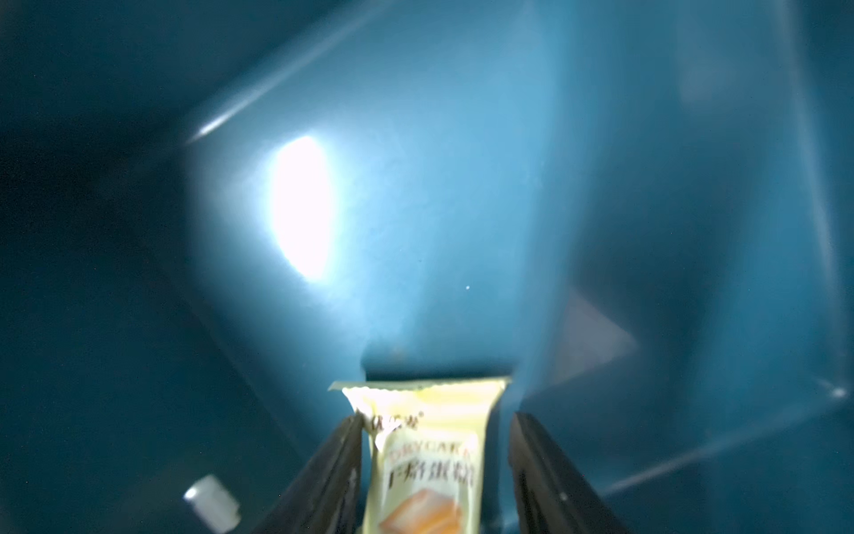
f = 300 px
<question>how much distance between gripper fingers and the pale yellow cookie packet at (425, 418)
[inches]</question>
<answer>approx. 0.2 inches</answer>
